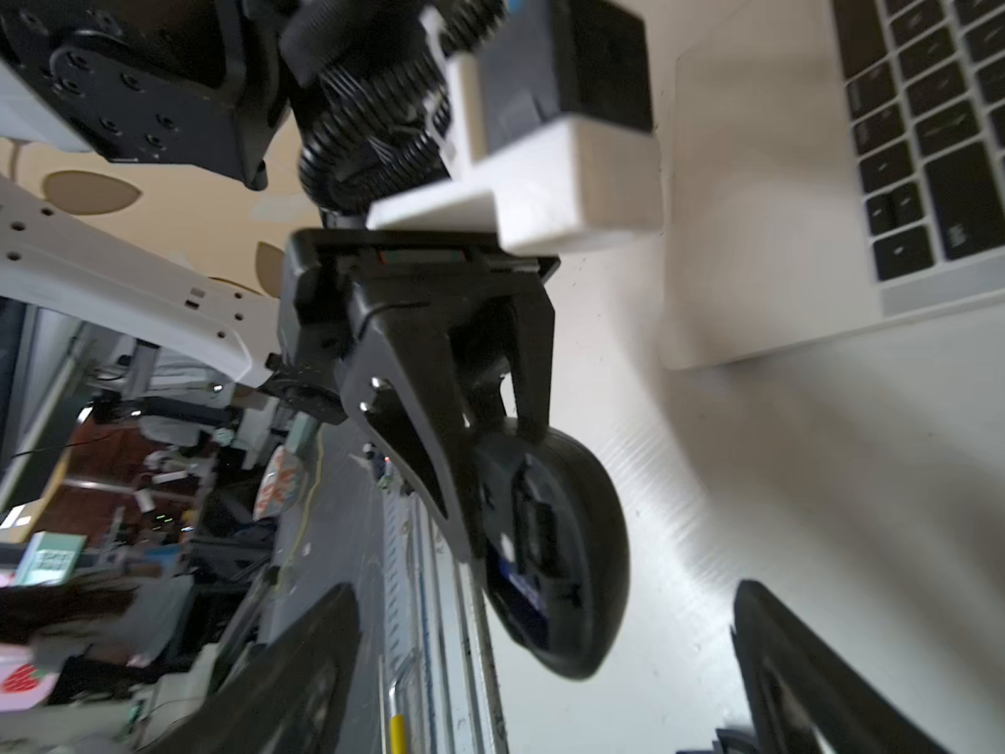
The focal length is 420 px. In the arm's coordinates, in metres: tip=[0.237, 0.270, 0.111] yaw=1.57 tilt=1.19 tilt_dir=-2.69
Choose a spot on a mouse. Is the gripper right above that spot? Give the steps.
Mouse: pixel (548, 555)
Going straight down, the gripper lands at: (565, 615)
Offset right in the picture ≈ 0.000 m
Offset up in the picture ≈ 0.012 m
Picture right, in the arm's axes = (cos(yaw), sin(yaw)) = (cos(1.57), sin(1.57)) = (0.001, 1.000)
Picture up, in the arm's axes = (-sin(yaw), cos(yaw)) = (-1.000, 0.001)
Move = offset right × picture right + offset up × picture up = 0.000 × (0.001, 1.000) + 0.012 × (-1.000, 0.001) = (-0.012, 0.000) m
Goal = tip + move = (0.237, 0.270) + (-0.012, 0.000) = (0.225, 0.270) m
Distance to move = √((-0.012)² + 0.000²) = 0.012 m
Lined up (within 0.02 m)? 0.012 < 0.02, so yes
